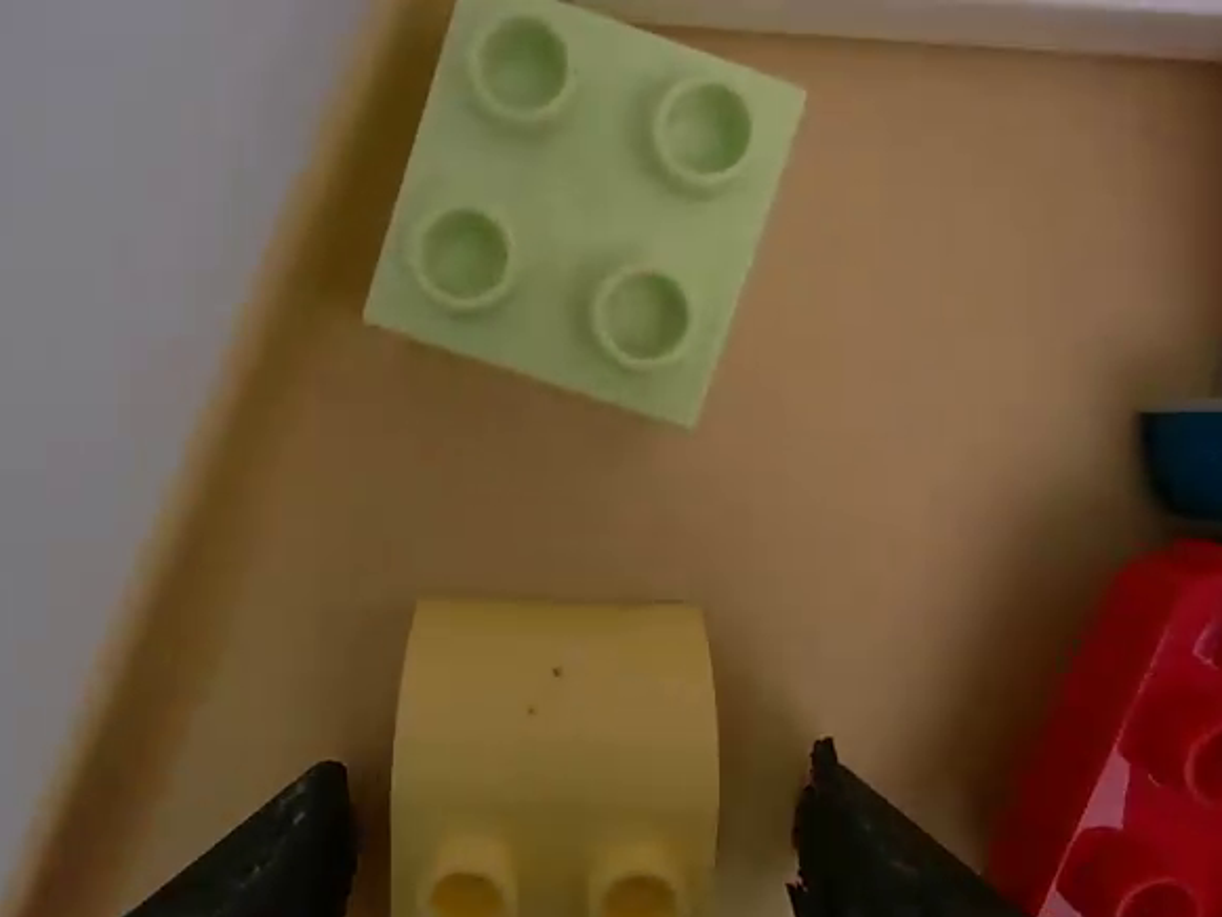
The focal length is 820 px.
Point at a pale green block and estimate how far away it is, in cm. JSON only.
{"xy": [583, 200], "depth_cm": 7.2}
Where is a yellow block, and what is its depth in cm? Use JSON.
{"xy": [558, 714], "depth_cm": 7.9}
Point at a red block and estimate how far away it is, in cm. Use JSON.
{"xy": [1138, 812], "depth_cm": 8.1}
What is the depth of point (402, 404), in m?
0.093
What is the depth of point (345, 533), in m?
0.095
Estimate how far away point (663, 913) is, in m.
0.076
